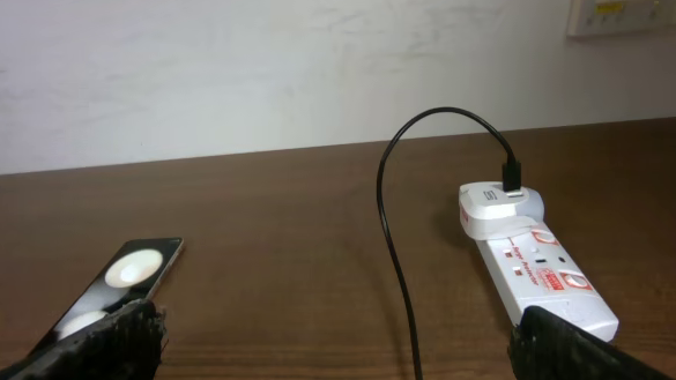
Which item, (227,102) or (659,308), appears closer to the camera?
(659,308)

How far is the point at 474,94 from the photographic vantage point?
0.58 m

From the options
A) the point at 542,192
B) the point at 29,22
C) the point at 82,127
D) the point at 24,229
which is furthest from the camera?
the point at 82,127

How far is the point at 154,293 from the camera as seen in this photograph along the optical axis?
1.178ft

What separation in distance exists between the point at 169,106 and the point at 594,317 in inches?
23.95

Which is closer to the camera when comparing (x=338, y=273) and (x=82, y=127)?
(x=338, y=273)

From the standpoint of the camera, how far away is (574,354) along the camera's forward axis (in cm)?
7.2

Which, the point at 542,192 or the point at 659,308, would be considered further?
the point at 542,192

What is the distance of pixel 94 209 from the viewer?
20.53 inches

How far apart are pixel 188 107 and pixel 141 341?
0.57 metres

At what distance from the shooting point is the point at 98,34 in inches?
21.65

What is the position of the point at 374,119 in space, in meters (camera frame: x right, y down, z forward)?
(0.060, -0.114, 0.605)

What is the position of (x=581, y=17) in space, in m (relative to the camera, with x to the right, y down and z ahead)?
(0.336, -0.237, 0.506)

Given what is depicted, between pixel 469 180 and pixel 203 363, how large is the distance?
0.36 meters

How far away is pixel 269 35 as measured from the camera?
0.55m

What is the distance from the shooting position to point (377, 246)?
1.268ft

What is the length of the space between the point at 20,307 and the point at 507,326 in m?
0.44

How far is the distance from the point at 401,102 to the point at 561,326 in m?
0.54

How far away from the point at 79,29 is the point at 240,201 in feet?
1.19

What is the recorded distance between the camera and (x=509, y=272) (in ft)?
0.99

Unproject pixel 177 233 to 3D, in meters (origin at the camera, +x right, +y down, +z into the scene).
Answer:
(-0.191, 0.052, 0.447)

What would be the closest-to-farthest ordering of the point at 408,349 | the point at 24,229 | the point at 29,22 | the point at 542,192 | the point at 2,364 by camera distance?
the point at 408,349, the point at 2,364, the point at 542,192, the point at 24,229, the point at 29,22

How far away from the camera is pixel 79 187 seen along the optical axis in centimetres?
58.7
